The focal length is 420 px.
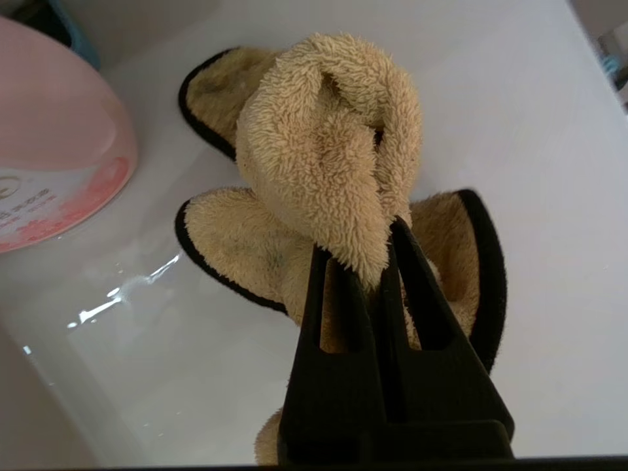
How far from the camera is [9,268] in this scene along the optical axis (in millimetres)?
235

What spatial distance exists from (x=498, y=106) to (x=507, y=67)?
0.99 inches

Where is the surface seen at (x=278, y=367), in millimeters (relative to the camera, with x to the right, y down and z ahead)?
(-20, 77, 245)

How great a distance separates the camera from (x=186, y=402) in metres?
0.240

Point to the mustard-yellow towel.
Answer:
(318, 130)

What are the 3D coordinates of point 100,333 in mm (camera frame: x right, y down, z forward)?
(-118, 54, 238)

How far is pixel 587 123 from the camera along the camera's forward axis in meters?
0.252

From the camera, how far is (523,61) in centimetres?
25.1

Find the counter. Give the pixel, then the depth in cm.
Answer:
[566, 197], 25.3 cm

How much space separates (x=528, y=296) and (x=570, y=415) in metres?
0.080

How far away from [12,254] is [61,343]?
0.055m

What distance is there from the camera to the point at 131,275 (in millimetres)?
238

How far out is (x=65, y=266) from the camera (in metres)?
0.236

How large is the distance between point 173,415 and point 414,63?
0.247 meters

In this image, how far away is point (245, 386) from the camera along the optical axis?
0.796 ft

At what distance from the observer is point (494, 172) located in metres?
0.251
